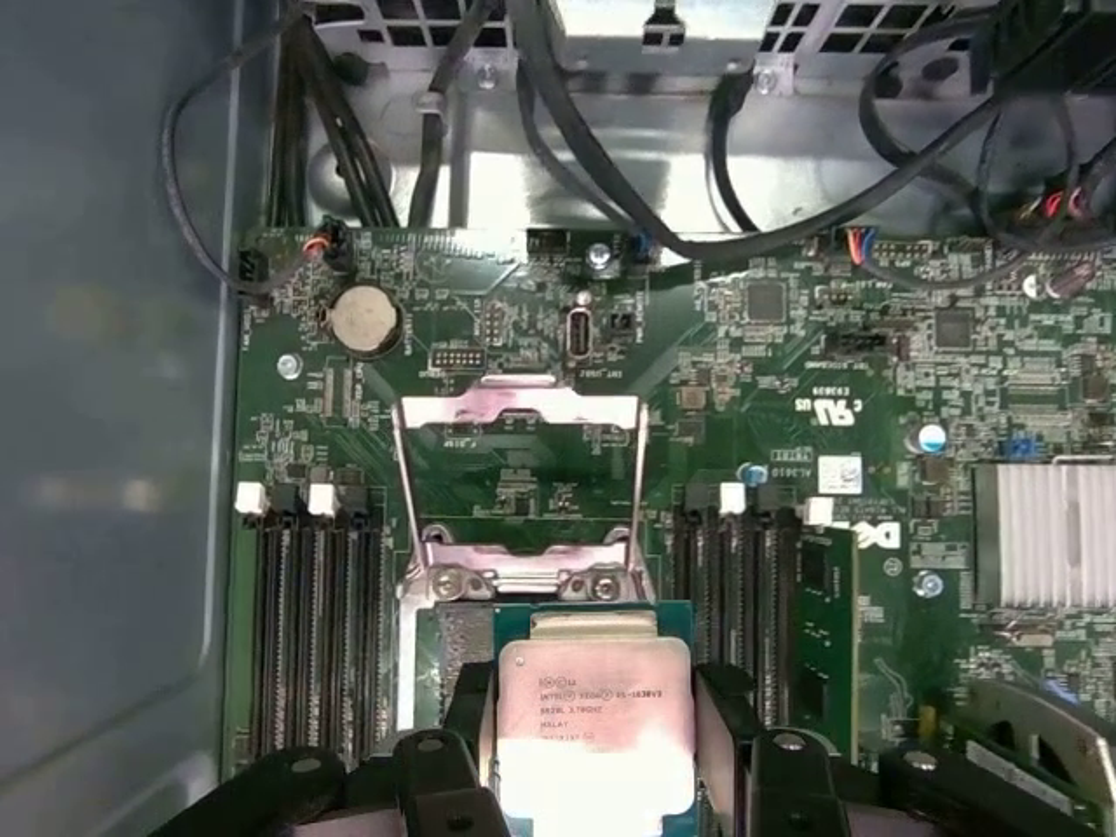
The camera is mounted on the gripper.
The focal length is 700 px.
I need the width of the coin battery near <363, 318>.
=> Probably around 2.3cm.
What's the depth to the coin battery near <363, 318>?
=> Depth: 20.8cm.
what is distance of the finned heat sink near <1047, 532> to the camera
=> Roughly 19.5cm from the viewpoint.
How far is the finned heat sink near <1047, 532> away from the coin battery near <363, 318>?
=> 20.8cm
